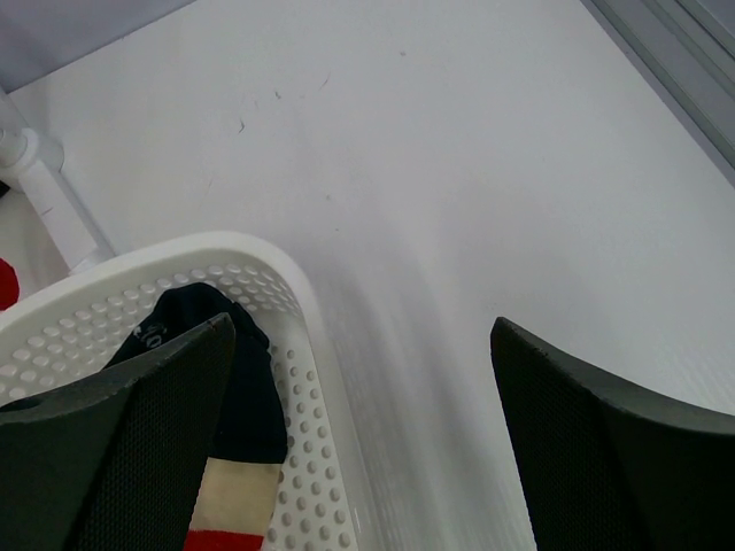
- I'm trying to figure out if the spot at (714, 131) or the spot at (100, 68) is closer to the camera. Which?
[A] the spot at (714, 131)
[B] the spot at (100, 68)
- [A]
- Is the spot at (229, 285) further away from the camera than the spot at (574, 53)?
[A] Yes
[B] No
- [B]
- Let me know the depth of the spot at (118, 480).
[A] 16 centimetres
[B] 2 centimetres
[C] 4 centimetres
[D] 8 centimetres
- [D]
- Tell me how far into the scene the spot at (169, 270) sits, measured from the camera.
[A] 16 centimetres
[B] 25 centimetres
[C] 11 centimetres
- [B]
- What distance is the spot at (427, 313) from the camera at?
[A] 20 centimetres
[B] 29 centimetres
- [B]
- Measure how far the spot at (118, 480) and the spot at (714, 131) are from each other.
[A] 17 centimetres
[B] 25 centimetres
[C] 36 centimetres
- [C]
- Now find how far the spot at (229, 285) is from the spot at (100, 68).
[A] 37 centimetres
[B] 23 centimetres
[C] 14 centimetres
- [A]
